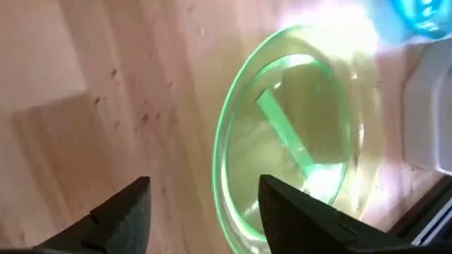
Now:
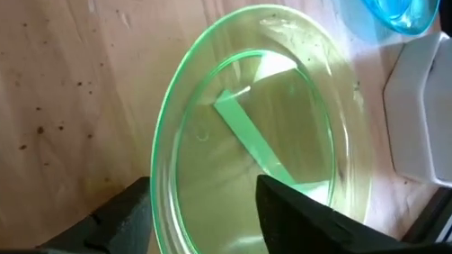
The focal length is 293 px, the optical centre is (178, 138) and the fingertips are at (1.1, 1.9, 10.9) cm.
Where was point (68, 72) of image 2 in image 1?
[164, 76]
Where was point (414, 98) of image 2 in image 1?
[428, 98]
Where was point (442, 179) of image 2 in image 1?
[445, 169]
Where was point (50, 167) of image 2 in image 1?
[150, 143]
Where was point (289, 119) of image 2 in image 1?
[315, 113]
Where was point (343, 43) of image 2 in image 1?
[370, 46]
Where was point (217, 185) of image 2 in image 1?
[255, 163]
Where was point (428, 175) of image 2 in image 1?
[433, 164]
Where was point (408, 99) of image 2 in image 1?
[423, 98]
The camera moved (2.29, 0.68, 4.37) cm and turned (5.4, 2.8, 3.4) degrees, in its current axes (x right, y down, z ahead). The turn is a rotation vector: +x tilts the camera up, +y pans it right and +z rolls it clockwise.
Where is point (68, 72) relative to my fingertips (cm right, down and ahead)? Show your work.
Same point in image 1: (164, 76)
Lens distortion: small
With the camera's turn undone = (164, 76) rotated by (-5.4, -2.8, -3.4) degrees = (147, 106)
Parallax in x = 147 - 68 = 79 px
Pixels from centre = 147 - 178 = -31 px
Depth = (focal length · move right - pixels from centre · move ahead) / parallax = (293 · 2.29 - (-31) · 4.37) / 79 = (670.97 - (-135.47)) / 79 = 806.44 / 79 = 10.2 cm
Right of the camera = (x - centre x) · depth / focal length = (68 - 178) · 10.2 / 293 = -3.8 cm
Down from the camera = (y - centre y) · depth / focal length = (72 - 138) · 10.2 / 293 = -2.3 cm
Offset = (right, down, depth) - fingertips = (-3.8, -2.3, 10.2) - (1.1, 1.9, 10.9) = (-4.9, -4.2, -0.7) cm
If I closed now, would that point be between the fingertips? no
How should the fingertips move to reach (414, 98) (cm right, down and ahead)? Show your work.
Same point in image 1: (428, 98)
Lens distortion: small
With the camera's turn undone = (428, 98) rotated by (-5.4, -2.8, -3.4) degrees = (400, 113)
Parallax in y = 113 - 98 = 15 px
Pixels from centre = 113 - 138 = -25 px
Depth = (focal length · move down - pixels from centre · move ahead) / parallax = (293 · 0.68 - (-25) · 4.37) / 15 = (199.24 - (-109.25)) / 15 = 308.49 / 15 = 20.6 cm
Right of the camera ≈ 16.8 cm
Down from the camera ≈ -2.8 cm
Offset = (right, down, depth) - fingertips = (16.8, -2.8, 20.6) - (1.1, 1.9, 10.9) = (15.7, -4.7, 9.7) cm
If I closed now, would that point be between the fingertips? no
